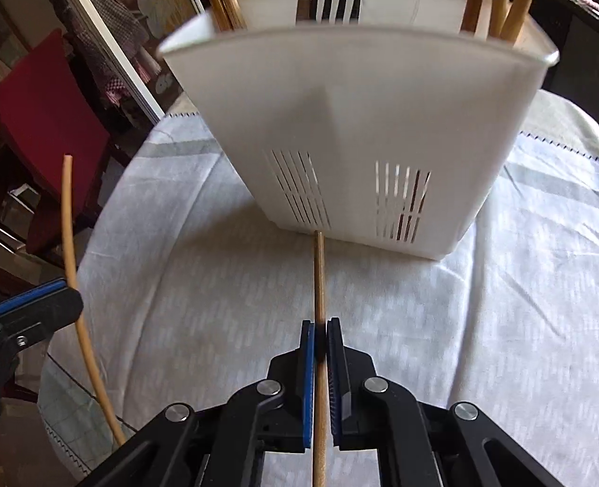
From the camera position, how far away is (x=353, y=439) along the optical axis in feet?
0.209

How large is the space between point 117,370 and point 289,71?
259mm

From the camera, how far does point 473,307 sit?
0.536ft

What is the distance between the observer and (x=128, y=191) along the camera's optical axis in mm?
297

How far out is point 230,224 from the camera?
0.774 feet

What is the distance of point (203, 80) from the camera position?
0.095 metres

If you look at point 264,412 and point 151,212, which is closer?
point 264,412

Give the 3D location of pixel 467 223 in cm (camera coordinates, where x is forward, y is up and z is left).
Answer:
(12.9, 1.1, -8.4)

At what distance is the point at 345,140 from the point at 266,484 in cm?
20.6

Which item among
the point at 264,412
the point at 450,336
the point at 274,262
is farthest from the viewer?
the point at 274,262

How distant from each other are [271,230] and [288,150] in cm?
10.5

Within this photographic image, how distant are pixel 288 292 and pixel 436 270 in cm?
10.2

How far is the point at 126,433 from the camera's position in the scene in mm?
175

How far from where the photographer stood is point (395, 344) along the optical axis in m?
0.167

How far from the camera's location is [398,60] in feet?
0.215

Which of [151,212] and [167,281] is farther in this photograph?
[151,212]

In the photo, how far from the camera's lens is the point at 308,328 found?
4.48 inches

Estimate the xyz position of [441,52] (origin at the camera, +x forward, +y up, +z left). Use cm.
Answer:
(5.7, 5.1, -3.6)

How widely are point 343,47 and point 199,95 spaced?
6.5cm

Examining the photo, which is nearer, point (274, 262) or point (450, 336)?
point (450, 336)

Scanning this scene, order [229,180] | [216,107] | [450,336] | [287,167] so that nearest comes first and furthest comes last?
[216,107] < [287,167] < [450,336] < [229,180]

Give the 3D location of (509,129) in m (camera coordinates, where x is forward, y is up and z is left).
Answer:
(0.069, 0.037, -0.065)

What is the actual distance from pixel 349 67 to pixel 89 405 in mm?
323
